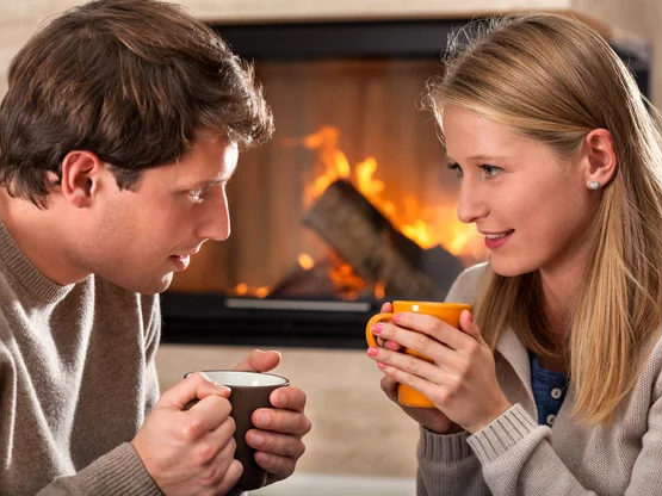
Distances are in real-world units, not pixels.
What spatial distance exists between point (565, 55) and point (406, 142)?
5.26 feet

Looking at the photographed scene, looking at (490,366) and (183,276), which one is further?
(183,276)

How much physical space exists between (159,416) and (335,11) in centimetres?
186

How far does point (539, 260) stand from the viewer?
1403 millimetres

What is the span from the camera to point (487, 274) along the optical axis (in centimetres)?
159

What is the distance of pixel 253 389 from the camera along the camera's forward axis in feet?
3.85

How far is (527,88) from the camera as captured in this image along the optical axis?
1363 millimetres

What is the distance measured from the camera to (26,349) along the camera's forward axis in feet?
4.27

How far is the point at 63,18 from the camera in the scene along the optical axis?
1299mm

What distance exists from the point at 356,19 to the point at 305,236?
651 millimetres

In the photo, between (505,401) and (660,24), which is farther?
(660,24)

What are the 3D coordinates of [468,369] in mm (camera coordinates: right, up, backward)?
(174, -154, -1274)

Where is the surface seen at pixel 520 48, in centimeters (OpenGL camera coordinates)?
(26, 28, -139)

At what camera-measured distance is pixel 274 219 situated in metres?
3.03

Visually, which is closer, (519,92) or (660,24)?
(519,92)

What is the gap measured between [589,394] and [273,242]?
1776 mm

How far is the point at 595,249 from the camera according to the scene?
143 cm

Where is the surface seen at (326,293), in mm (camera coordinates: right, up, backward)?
(-14, -135, -2945)

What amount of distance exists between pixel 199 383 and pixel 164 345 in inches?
70.7

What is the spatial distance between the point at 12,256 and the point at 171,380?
65.5 inches

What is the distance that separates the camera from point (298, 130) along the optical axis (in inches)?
118
